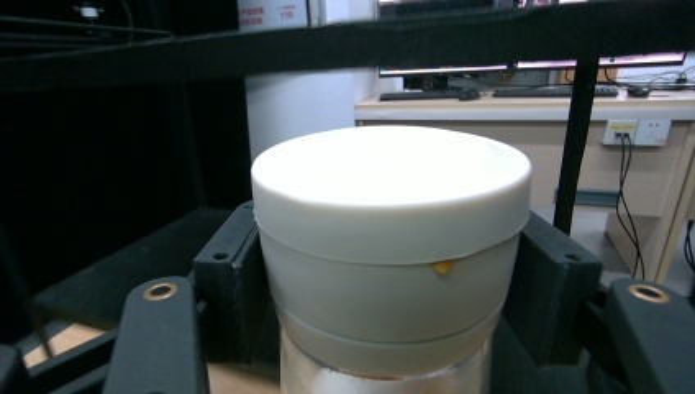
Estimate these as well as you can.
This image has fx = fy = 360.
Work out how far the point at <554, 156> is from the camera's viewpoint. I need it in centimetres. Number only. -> 126.4
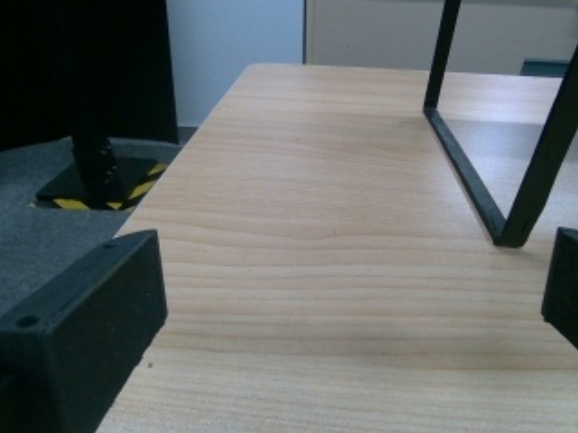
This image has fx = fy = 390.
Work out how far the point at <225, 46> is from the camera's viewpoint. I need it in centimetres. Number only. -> 143.7
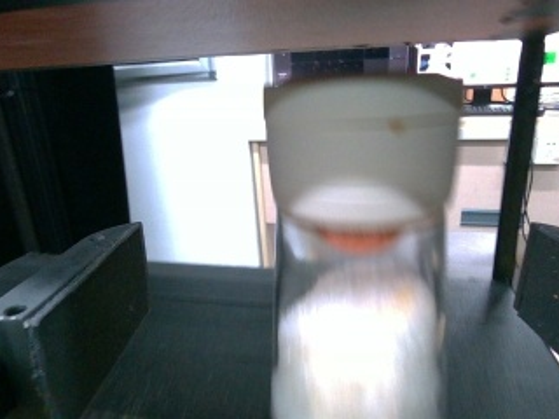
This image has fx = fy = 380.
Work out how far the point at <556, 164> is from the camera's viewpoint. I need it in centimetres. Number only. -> 115.6
